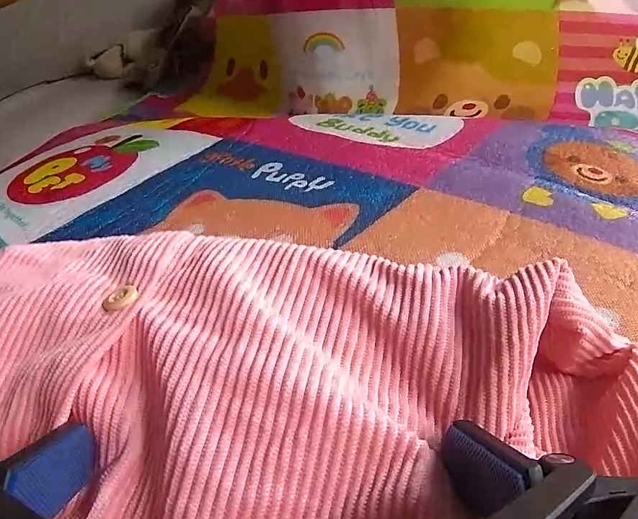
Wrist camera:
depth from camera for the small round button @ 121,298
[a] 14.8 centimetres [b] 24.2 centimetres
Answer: a
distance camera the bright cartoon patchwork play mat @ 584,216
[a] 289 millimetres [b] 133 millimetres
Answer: a
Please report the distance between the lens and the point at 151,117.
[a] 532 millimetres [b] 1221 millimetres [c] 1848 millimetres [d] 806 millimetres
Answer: d
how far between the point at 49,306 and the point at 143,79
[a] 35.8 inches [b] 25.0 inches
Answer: a
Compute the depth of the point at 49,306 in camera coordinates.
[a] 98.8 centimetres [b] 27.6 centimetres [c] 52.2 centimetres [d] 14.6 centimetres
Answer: d
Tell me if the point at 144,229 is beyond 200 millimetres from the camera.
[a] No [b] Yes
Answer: b
